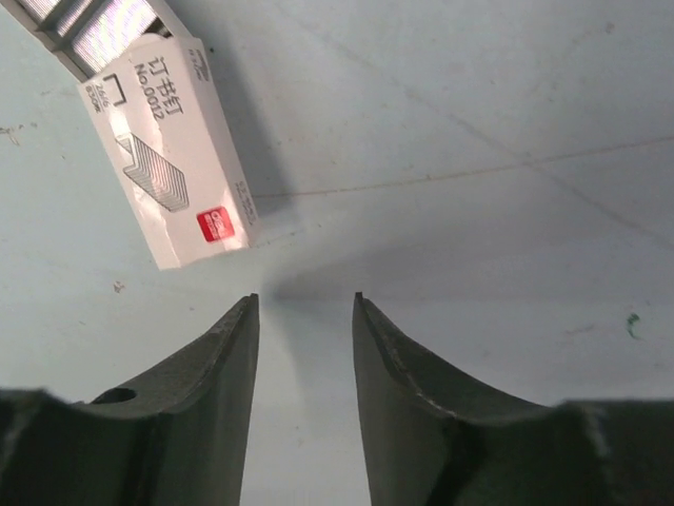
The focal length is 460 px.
1. Guess how far the spot at pixel (256, 119) is from the lens.
approximately 0.129 m
2. Quick one: the spot at pixel (318, 250) or the spot at pixel (150, 26), which is farther out from the camera?
the spot at pixel (318, 250)
3. From where the camera sits, does the spot at pixel (328, 469) lie nearer than the spot at pixel (360, 349)? Write 1 for yes and 0 for no.
0
4. Tell me which of the spot at pixel (613, 377) and the spot at pixel (611, 91) is more distant from the lens.
the spot at pixel (613, 377)
5. How far are the spot at pixel (318, 250) and the spot at pixel (150, 26) from each other?
approximately 0.079 m
6. Estimate, in the real 3D scene, the distance from the spot at pixel (613, 377) to the spot at pixel (328, 469).
approximately 0.123 m
